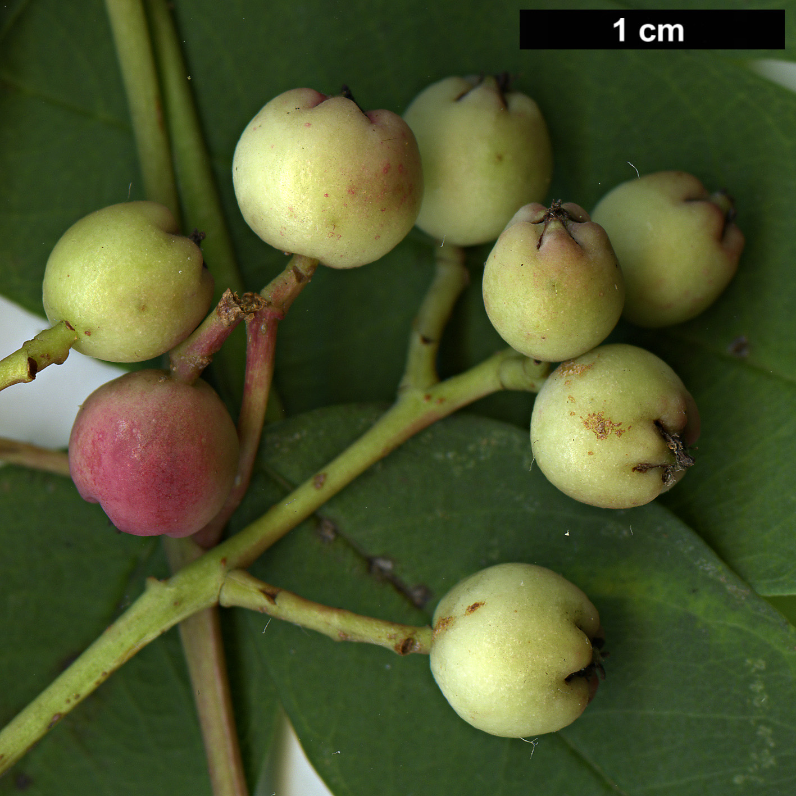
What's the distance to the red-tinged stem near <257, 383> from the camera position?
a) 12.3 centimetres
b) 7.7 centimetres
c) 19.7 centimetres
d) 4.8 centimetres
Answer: d
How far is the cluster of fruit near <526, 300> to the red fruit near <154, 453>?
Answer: 1.5 centimetres
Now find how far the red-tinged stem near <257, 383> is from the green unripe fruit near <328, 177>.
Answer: 0.9 centimetres
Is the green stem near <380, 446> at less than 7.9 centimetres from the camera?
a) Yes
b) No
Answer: a
